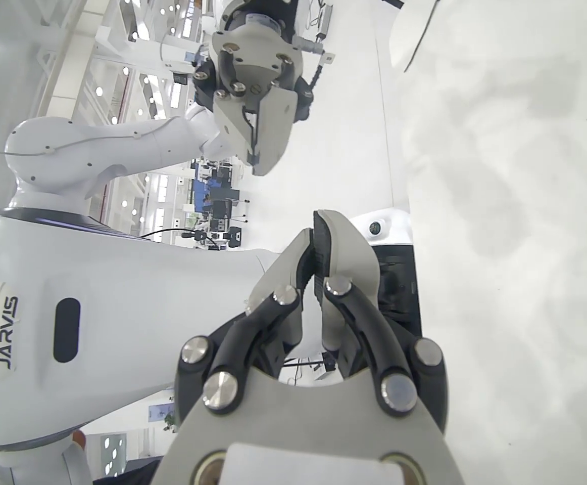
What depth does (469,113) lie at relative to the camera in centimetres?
23.7

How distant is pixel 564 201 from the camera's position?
0.163 m

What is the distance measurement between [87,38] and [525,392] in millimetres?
5721

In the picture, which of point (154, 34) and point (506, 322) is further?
point (154, 34)

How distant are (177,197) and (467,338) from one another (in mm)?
5523

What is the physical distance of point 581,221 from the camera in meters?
0.153

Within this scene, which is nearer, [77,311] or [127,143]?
[77,311]

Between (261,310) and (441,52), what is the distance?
1.234ft

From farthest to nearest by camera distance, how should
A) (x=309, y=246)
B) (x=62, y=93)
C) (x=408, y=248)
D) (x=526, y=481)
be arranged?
1. (x=62, y=93)
2. (x=408, y=248)
3. (x=526, y=481)
4. (x=309, y=246)

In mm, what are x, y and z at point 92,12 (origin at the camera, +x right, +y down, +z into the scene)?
(-3184, -3570, 3382)

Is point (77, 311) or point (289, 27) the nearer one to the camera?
point (289, 27)

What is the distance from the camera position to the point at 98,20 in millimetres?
3427

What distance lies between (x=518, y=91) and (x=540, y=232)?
13.1cm

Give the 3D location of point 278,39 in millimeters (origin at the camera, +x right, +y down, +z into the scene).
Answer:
(-11, -164, 182)

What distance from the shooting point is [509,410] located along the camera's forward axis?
7.71 inches

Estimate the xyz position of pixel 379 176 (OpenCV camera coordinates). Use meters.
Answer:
(0.524, -0.381, 1.357)

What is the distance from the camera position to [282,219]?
2.764 metres

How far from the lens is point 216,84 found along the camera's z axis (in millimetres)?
169

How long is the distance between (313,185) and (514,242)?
6.489 ft

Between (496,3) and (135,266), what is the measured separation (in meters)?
0.533

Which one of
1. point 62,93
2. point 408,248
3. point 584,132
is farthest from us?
point 62,93

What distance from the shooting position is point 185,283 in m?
0.379

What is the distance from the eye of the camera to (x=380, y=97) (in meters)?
1.354
